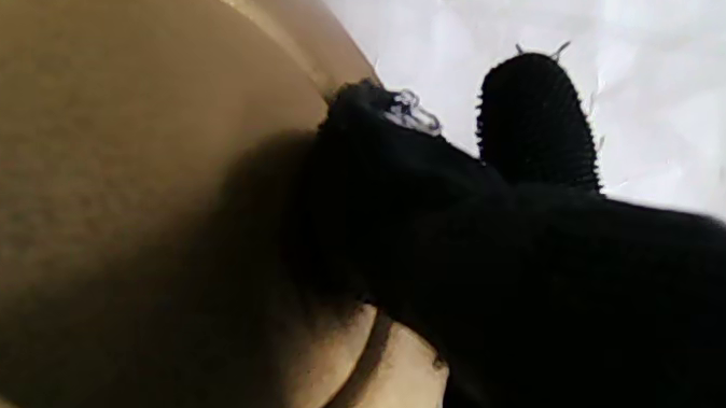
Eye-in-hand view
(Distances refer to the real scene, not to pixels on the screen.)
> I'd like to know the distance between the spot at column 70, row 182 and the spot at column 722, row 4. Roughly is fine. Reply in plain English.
28 cm
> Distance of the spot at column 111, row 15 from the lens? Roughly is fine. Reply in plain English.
It's about 8 cm away.
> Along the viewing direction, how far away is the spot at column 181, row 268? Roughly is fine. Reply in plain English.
8 cm.
